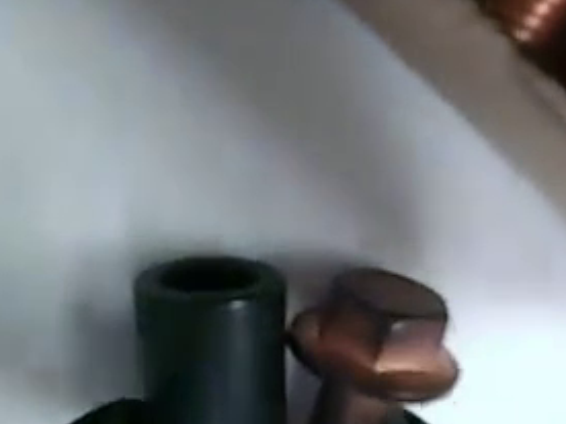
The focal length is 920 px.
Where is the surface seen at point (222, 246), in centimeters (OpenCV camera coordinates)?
(-0.8, 0.4, 11.5)

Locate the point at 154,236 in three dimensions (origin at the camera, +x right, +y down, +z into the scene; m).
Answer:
(-0.016, 0.003, 0.114)

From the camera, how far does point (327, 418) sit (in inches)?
4.58

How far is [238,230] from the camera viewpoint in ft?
0.377

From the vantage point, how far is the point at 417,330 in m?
0.106

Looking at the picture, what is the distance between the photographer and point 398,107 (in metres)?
0.112

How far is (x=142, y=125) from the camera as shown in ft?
0.363

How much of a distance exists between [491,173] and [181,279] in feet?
0.131

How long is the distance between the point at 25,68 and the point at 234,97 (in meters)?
0.025

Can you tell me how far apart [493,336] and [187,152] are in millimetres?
46

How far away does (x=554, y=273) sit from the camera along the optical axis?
0.120 meters

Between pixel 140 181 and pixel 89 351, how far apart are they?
24 mm

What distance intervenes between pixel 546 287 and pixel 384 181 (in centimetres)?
2.6

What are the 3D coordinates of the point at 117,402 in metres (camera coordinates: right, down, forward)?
(-0.022, 0.025, 0.118)

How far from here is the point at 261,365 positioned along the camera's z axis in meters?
0.110

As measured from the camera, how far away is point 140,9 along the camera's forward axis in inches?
4.22

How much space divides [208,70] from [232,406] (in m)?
0.040

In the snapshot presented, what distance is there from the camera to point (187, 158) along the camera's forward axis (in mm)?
112
